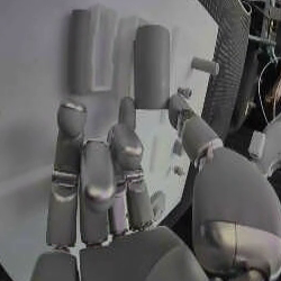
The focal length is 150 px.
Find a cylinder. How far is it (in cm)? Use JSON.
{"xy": [151, 66], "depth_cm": 12.3}
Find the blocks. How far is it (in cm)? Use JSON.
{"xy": [95, 51], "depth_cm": 10.5}
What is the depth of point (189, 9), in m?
0.185
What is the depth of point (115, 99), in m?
0.145
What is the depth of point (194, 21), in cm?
20.3
